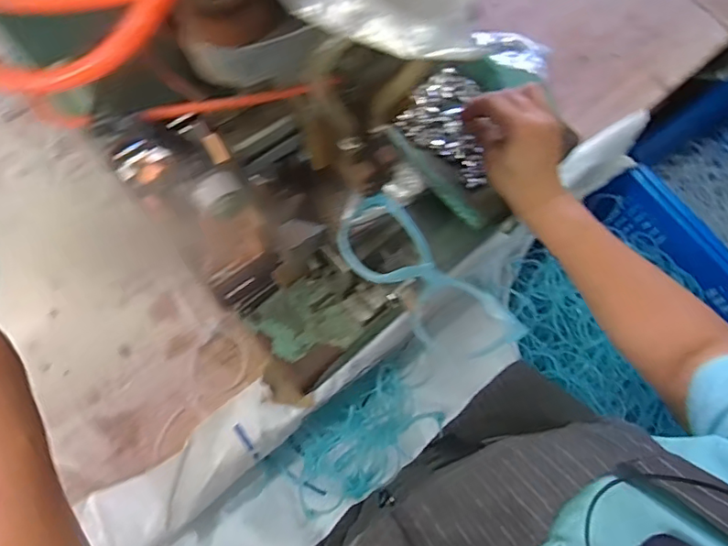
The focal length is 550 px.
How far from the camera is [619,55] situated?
2.123 feet

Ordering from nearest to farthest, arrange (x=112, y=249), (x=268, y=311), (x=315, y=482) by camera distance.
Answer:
1. (x=268, y=311)
2. (x=112, y=249)
3. (x=315, y=482)

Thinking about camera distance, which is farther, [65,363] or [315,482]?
[315,482]

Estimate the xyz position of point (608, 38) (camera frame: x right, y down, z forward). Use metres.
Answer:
(0.297, -0.284, 0.651)

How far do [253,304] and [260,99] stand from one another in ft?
0.855

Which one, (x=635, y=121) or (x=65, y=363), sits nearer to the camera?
(x=65, y=363)

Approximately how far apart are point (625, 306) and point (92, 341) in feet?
1.593

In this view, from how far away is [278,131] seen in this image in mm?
294

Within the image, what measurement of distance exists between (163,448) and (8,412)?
15.1 cm

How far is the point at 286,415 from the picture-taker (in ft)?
1.681

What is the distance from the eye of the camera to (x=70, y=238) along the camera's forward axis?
0.571 m

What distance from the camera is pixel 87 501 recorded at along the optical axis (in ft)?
1.588

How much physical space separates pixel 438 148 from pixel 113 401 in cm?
38.4

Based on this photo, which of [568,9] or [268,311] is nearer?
[268,311]

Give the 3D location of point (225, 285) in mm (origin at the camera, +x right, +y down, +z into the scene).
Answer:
(-116, 10, 474)

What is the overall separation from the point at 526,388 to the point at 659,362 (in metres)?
0.232

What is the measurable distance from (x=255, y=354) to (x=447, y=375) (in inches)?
11.42

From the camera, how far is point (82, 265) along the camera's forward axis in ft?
1.852

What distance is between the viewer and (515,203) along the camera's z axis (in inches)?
18.58

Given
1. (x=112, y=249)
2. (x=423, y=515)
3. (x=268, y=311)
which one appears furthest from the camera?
(x=112, y=249)

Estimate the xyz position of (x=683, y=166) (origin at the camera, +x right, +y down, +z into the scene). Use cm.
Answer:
(81.6, -27.2, 135.4)

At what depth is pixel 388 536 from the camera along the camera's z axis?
34.7cm

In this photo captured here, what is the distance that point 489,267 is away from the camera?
90.6cm
